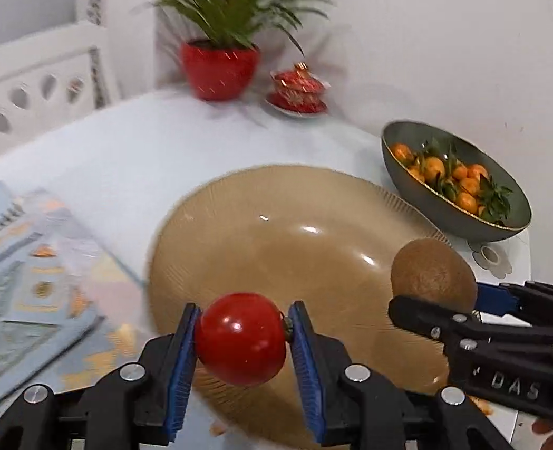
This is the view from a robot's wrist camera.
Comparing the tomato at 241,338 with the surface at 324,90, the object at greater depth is the surface at 324,90.
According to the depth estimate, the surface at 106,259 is 27.6 cm from the camera.
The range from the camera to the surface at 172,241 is 24.2 cm.
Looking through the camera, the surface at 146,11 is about 52.5 cm away.
